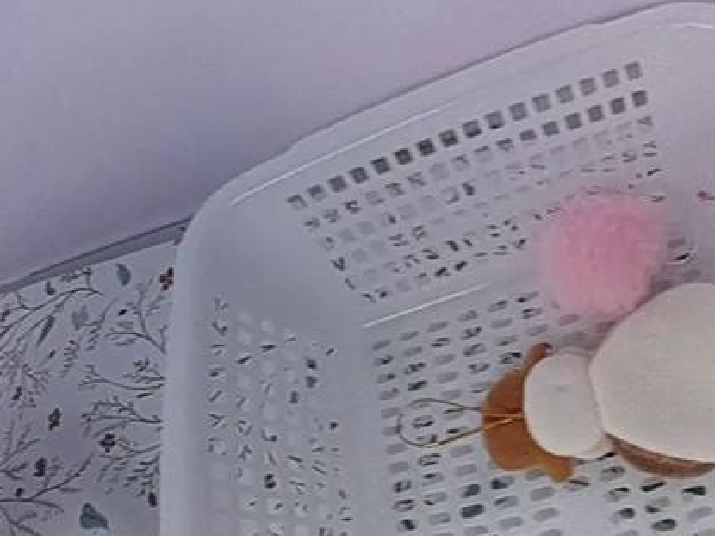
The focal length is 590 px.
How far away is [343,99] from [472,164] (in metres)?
0.140

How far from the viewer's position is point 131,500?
334mm

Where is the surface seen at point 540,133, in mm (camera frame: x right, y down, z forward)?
(75, -55, 230)

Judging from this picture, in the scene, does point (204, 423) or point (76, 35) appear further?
point (76, 35)

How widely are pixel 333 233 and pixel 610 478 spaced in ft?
0.541

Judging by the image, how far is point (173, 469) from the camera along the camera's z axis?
20.0 cm

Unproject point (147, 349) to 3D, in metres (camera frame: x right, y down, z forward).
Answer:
(-0.147, 0.057, 0.392)

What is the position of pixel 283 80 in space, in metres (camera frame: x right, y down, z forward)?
(-0.045, -0.113, 0.342)

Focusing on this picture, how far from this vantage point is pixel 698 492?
20.3 cm

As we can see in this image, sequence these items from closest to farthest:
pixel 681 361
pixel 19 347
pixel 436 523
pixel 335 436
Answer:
pixel 681 361
pixel 436 523
pixel 335 436
pixel 19 347

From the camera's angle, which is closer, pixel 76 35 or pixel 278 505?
pixel 278 505

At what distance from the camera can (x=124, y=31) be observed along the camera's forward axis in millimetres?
308

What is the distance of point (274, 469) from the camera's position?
0.770ft

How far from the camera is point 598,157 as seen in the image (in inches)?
9.26

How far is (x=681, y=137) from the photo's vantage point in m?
0.220

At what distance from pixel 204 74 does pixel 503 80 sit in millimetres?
197

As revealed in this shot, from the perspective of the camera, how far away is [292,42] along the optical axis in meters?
0.317

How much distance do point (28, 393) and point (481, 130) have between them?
1.373 feet

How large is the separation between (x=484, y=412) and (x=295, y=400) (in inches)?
3.39

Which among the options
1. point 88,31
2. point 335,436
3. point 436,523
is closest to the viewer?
point 436,523

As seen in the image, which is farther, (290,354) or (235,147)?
(235,147)

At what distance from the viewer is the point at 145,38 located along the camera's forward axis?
1.026ft

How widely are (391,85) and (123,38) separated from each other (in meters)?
0.165
